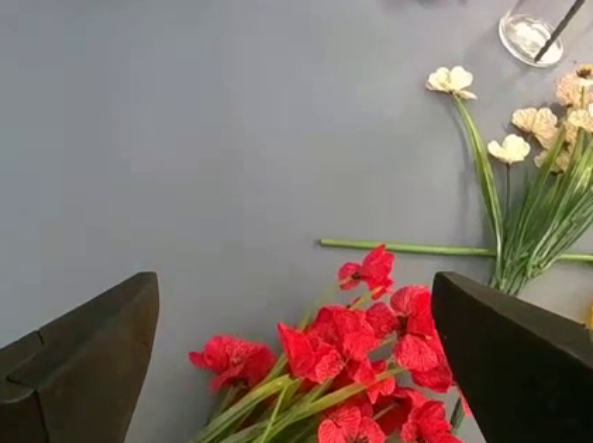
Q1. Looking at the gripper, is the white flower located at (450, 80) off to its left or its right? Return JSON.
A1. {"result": "right"}

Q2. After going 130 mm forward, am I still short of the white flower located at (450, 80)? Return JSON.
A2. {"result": true}

